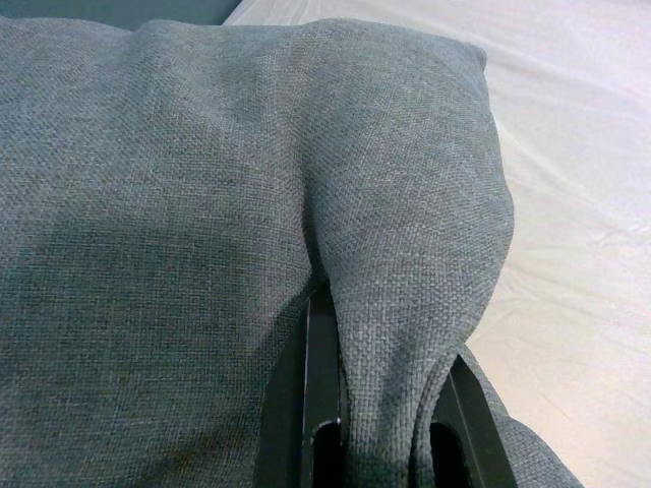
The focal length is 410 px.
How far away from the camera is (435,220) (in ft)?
0.285

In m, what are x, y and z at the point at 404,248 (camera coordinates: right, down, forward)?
(0.016, 0.002, 0.081)

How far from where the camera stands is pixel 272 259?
9.9 centimetres

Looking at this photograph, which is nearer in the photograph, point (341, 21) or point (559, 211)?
point (341, 21)

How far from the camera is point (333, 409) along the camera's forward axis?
0.213 ft

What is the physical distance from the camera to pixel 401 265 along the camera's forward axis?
0.259 feet

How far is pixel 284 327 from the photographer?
0.322 ft

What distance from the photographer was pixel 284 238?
10.1 centimetres

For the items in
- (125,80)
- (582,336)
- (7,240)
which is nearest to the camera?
(7,240)

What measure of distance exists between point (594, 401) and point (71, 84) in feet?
1.402

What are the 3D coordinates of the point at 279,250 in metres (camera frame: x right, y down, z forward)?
(-0.011, 0.003, 0.100)

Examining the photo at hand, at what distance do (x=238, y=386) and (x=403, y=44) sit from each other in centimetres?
10.8

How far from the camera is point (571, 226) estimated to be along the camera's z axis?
1.368 ft

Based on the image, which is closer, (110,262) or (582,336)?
(110,262)

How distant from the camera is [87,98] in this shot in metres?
0.107

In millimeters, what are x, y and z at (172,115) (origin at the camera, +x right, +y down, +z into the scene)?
(-39, -32, 105)

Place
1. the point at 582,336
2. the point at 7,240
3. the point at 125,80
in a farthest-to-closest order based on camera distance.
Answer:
1. the point at 582,336
2. the point at 125,80
3. the point at 7,240

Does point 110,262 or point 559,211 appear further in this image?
point 559,211

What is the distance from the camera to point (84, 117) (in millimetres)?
102

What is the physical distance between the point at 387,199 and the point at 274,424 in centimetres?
5.0

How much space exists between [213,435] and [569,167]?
19.17 inches

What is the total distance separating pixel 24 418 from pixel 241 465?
0.044 m

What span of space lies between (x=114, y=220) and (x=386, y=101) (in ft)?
0.239
